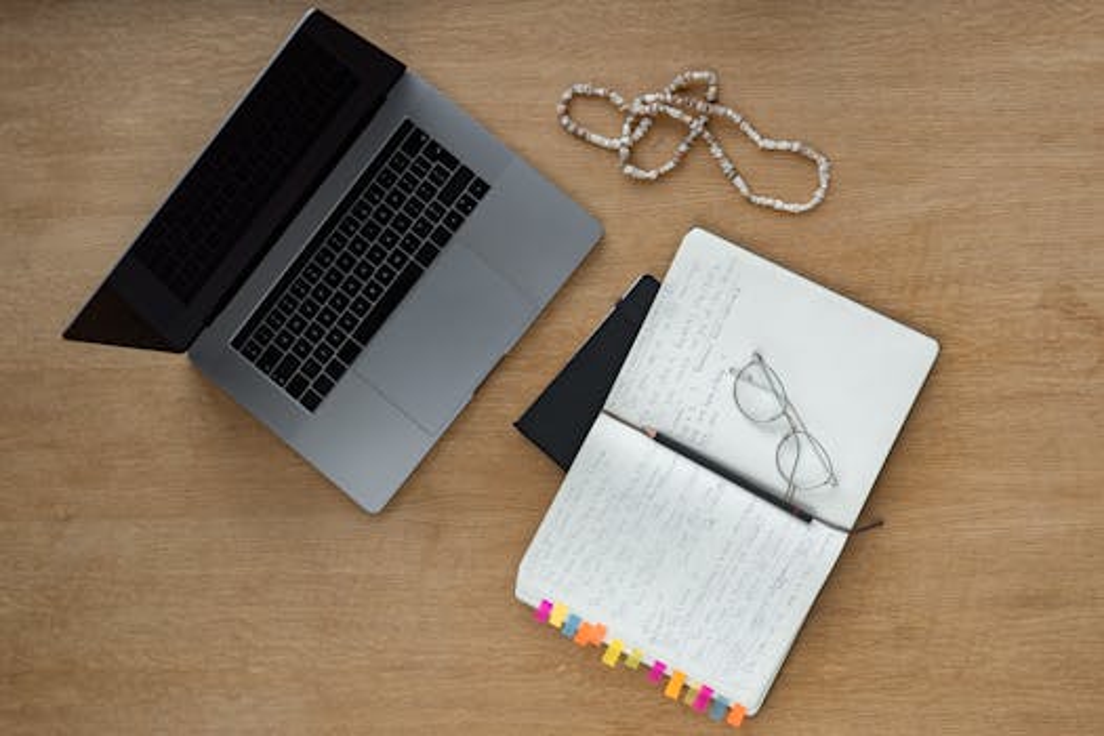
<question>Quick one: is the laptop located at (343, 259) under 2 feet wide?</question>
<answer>yep</answer>
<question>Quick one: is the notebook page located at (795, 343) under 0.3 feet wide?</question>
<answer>nope</answer>
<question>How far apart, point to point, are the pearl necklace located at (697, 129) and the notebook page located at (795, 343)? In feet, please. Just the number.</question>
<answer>0.7</answer>
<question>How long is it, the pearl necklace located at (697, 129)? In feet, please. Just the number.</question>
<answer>0.9</answer>
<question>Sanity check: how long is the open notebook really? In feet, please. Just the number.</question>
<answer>1.3</answer>
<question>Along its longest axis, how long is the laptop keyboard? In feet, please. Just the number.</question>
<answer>0.9</answer>
